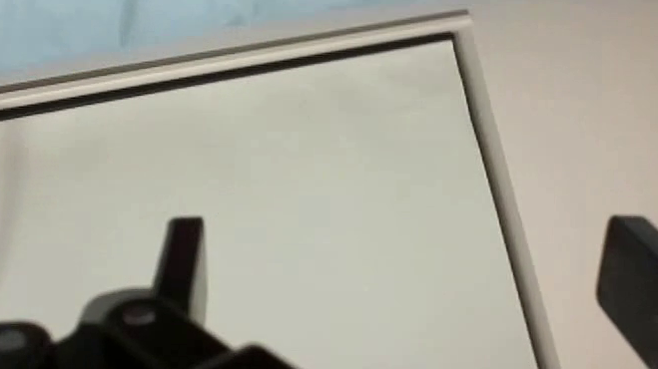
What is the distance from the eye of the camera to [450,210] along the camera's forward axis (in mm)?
1738

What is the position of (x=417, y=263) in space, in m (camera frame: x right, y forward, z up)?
(0.200, 1.697, -0.181)

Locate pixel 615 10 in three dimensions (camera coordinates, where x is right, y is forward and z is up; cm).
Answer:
(66.7, 177.1, 40.9)

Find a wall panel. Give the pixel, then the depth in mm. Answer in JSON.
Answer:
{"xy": [267, 211], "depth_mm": 1624}

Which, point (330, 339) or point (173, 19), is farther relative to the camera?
point (330, 339)

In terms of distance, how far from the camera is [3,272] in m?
1.46

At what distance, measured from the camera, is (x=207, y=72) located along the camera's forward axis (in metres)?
1.62

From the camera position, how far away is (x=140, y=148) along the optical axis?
5.189 feet

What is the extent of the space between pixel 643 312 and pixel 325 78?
157.0 centimetres

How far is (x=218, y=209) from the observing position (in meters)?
1.60

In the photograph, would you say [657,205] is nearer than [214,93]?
No

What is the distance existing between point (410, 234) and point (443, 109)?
31.4 cm

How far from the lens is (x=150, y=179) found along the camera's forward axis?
157.5cm

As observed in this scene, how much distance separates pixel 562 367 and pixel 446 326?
0.864ft

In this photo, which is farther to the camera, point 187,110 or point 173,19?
point 187,110

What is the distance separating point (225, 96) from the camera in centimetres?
163.8

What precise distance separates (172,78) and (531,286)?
0.93 meters

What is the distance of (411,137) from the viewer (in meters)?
1.74
